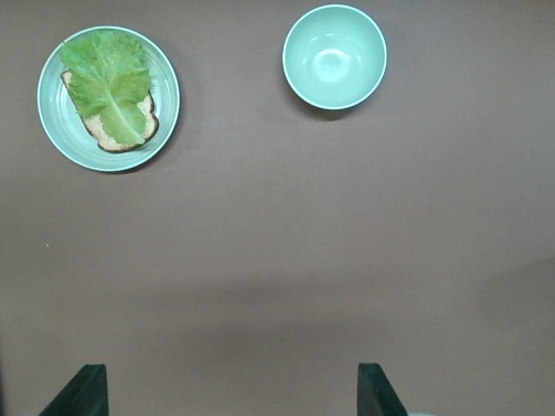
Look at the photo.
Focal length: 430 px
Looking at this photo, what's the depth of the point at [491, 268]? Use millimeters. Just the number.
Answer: 632
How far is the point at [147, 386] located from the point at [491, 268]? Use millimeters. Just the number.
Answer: 539
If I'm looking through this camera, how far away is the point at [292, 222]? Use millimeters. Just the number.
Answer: 622
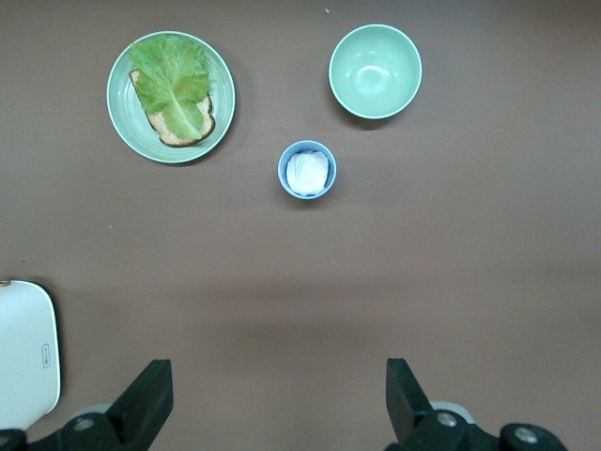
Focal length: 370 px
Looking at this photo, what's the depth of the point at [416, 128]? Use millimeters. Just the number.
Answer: 586
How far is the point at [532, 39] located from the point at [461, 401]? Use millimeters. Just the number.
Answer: 608
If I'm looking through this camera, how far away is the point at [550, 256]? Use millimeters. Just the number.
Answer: 603
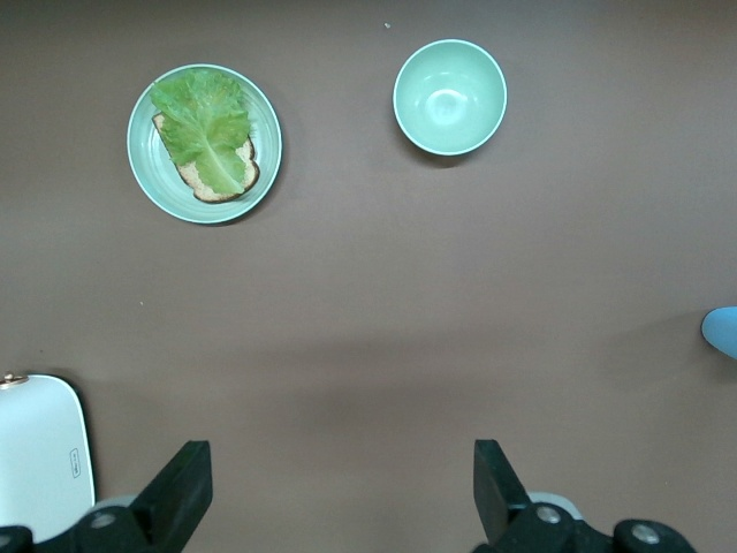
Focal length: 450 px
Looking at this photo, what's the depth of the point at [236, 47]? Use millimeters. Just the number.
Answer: 579
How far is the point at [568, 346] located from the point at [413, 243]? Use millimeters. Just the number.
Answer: 255
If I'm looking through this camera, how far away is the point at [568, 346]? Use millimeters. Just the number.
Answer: 609
